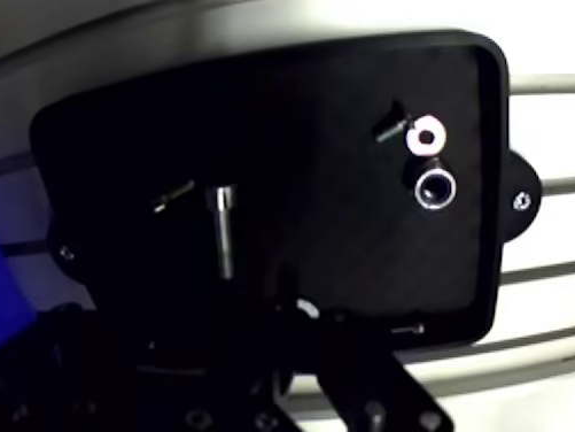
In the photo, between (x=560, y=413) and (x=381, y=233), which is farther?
(x=560, y=413)

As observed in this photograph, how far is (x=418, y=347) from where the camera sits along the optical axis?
209 millimetres

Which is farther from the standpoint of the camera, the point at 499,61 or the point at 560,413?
the point at 560,413

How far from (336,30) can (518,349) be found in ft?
0.680

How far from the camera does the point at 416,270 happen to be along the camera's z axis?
20.4 centimetres

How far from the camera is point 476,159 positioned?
176 mm

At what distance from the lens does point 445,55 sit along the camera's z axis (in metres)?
0.158

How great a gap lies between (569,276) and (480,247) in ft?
0.220

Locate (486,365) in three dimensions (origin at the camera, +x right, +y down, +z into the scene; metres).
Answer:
(0.121, 0.091, 0.238)

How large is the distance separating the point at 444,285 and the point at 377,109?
9.5cm

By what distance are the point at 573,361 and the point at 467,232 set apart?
0.138m

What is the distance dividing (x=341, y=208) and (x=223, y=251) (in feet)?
0.181

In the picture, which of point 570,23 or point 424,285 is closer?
point 570,23

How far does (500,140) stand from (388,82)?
5.0cm

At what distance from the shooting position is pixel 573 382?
0.747ft

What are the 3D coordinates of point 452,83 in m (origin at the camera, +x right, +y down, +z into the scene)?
(0.066, -0.054, 0.162)

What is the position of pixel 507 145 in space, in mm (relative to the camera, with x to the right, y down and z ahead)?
(87, -28, 157)

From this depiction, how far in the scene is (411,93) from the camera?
16.6 centimetres

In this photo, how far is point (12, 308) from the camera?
22.3 centimetres

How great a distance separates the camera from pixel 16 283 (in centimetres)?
23.3

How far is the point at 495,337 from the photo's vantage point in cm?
22.6

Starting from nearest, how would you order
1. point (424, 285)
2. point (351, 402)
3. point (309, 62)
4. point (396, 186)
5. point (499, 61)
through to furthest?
point (351, 402) < point (499, 61) < point (309, 62) < point (396, 186) < point (424, 285)

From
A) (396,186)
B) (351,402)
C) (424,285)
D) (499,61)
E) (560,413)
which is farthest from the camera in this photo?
(560,413)
